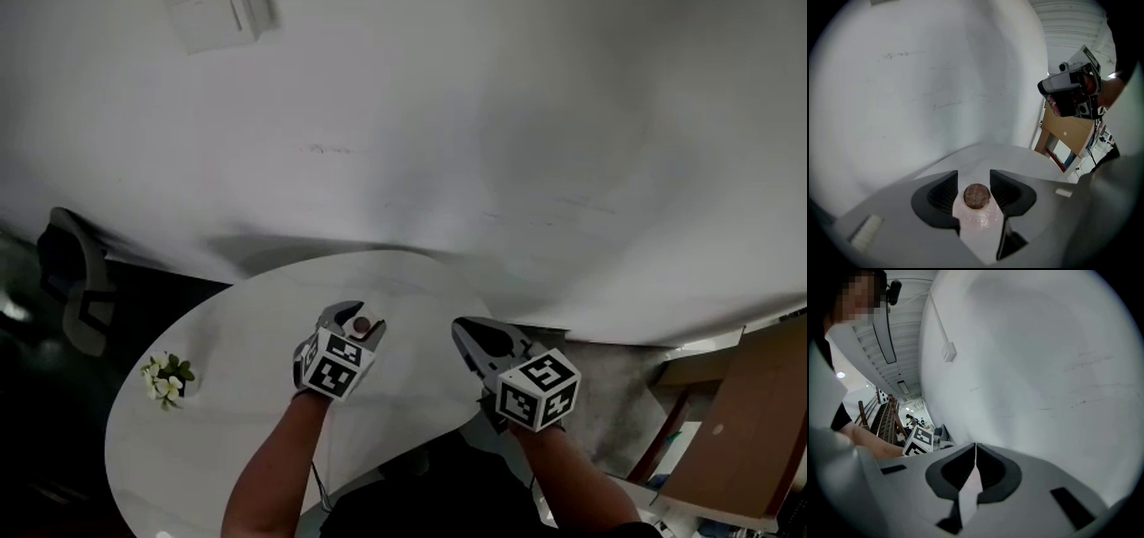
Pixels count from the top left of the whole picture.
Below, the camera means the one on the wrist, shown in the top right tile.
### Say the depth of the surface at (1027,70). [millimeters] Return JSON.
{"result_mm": 408}

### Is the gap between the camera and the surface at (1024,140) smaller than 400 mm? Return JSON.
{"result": false}

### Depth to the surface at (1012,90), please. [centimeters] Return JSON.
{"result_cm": 38.6}

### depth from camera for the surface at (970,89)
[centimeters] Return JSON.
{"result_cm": 24.3}

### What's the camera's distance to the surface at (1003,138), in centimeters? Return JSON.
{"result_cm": 51.7}

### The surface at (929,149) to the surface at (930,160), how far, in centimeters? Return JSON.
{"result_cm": 4.7}

